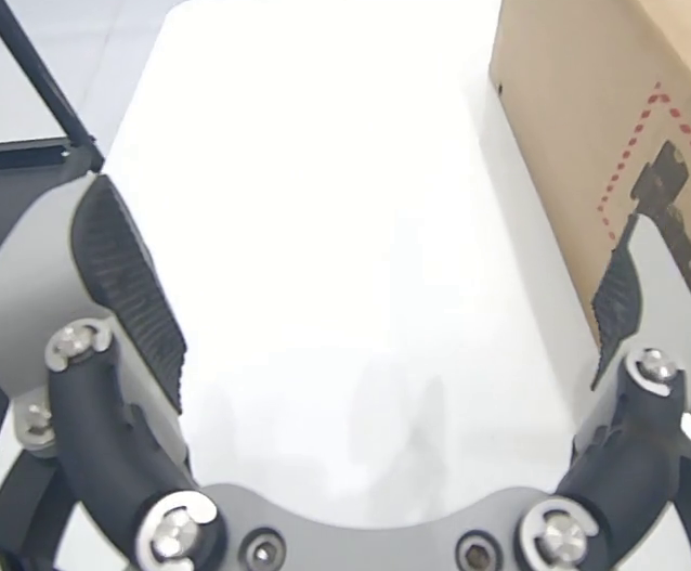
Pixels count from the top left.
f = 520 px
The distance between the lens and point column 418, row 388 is 290 mm.
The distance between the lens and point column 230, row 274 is 329 mm.
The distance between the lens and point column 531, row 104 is 321 mm.
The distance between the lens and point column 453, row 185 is 350 mm.
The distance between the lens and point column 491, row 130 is 370 mm.
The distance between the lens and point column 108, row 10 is 1470 mm.
